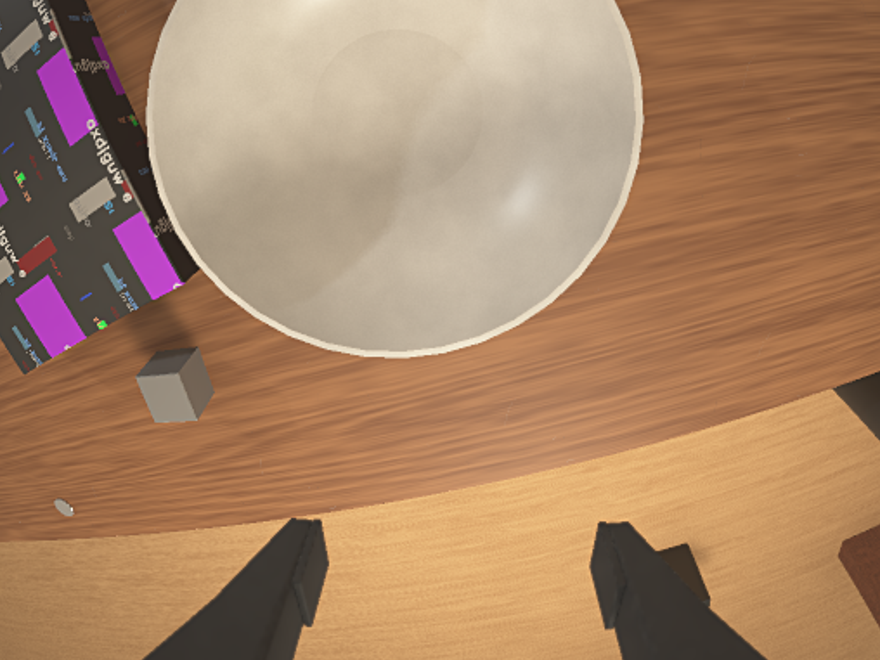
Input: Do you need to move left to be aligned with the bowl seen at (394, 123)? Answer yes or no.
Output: Yes
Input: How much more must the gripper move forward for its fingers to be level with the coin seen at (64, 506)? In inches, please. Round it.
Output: 6 in
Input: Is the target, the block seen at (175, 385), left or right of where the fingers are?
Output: Left
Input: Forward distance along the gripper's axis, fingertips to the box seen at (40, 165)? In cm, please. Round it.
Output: 10 cm
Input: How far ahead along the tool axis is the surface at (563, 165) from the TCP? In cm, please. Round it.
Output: 12 cm
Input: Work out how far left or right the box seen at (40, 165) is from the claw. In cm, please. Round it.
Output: Left by 20 cm
